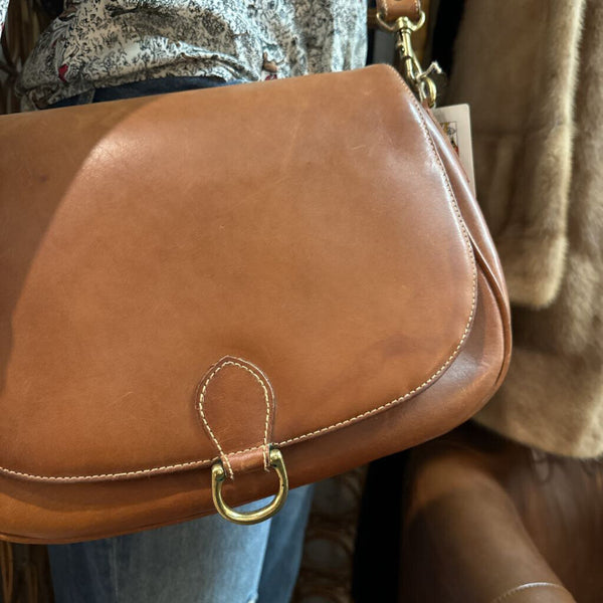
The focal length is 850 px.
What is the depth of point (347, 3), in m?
0.50
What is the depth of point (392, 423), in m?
0.43
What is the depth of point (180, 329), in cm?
41.2
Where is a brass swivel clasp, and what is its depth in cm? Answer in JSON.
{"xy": [411, 58], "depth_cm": 50.0}
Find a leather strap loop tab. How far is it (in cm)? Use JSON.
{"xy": [237, 414], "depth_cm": 41.0}
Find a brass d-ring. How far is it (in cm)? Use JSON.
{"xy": [253, 514], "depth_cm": 40.9}
